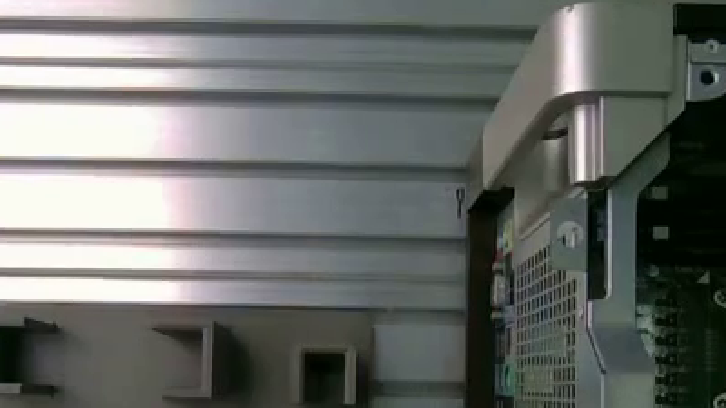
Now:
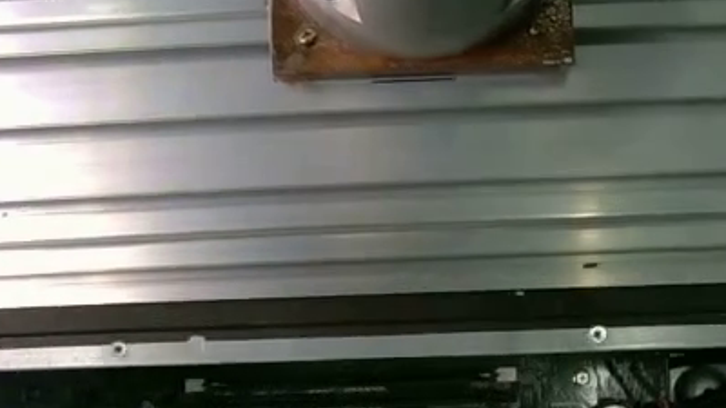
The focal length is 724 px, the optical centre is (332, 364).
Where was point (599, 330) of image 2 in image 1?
out of view
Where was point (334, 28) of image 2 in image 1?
out of view
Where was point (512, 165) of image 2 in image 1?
out of view
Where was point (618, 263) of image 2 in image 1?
out of view
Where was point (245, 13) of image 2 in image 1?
out of view
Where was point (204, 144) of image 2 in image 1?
out of view
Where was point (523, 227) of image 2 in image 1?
out of view
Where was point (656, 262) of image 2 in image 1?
out of view
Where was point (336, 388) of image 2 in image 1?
out of view
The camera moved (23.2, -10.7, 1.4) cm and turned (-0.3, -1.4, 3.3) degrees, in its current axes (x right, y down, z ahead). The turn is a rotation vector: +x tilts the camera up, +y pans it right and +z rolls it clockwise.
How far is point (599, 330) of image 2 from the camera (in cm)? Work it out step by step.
Match in image 1: out of view, so can't triangulate
Depth by eye ≈ 20.5 cm
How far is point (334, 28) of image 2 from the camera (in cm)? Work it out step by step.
Match in image 1: out of view, so can't triangulate
Depth by eye ≈ 36.4 cm
